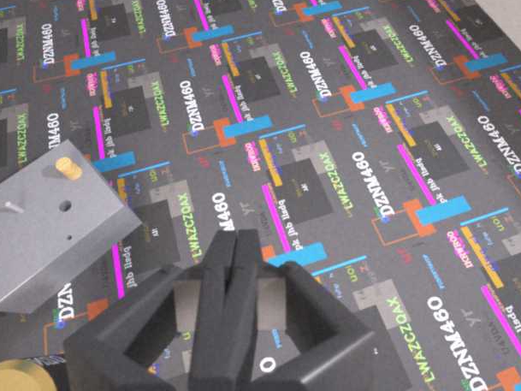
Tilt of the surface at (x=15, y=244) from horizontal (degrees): 0°
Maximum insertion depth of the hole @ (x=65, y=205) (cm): 1 cm
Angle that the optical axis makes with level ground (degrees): 67°
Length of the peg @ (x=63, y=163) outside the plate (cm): 2 cm
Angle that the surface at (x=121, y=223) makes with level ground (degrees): 90°
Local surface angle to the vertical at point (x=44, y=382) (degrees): 45°
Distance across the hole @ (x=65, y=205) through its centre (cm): 1 cm
